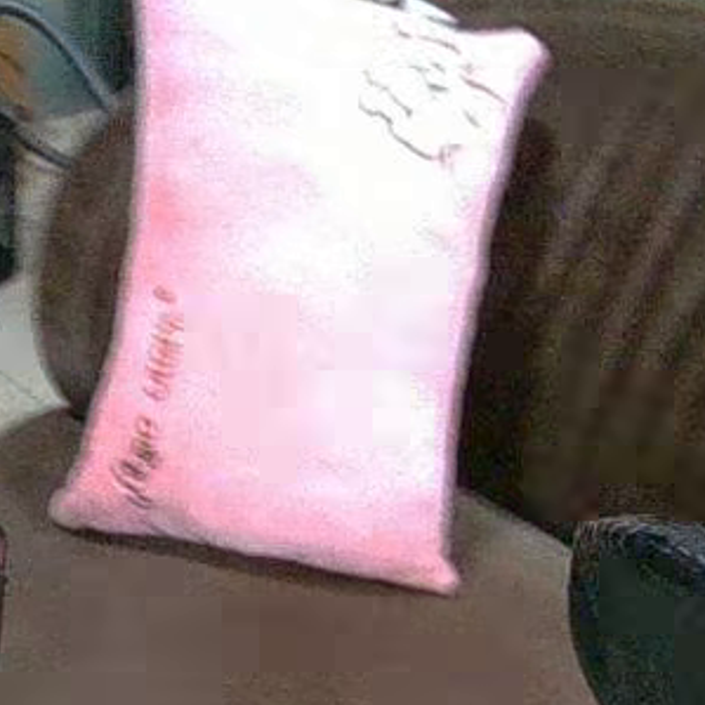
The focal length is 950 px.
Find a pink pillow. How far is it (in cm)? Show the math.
Location: (281, 272)
Opposite edges: (129, 246), (478, 305)
Size in pixels = √((478 − 129)² + (305 − 246)²) = 354 px
Real size ≈ 23.0 cm
Distance from the camera = focal length × real size / size in pixels = 950 × 23.0 / 354 = 61.7 cm
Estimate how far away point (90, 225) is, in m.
0.706
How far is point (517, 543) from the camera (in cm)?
69.9
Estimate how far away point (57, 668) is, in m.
0.555
